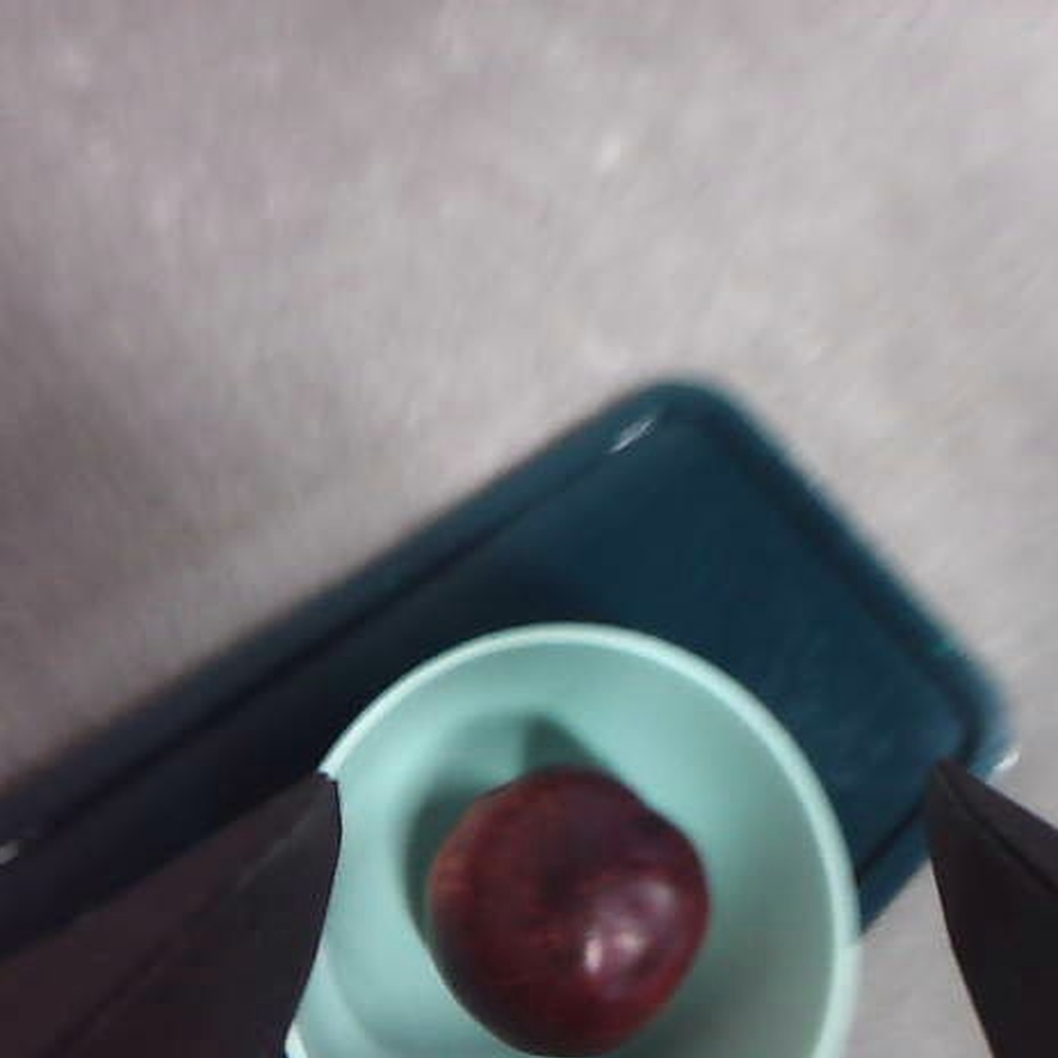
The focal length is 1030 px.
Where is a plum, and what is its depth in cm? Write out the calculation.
Pixel: (568, 908)
Edges: (455, 828), (669, 995)
Size in the image = √((669 - 455)² + (995 - 828)²) = 271 px
Actual size ≈ 6.0 cm
Distance from the camera = focal length × actual size / size in the image = 1030 × 6.0 / 271 = 22.8 cm
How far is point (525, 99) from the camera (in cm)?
38.0
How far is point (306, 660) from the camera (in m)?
0.276
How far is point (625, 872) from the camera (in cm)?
22.2
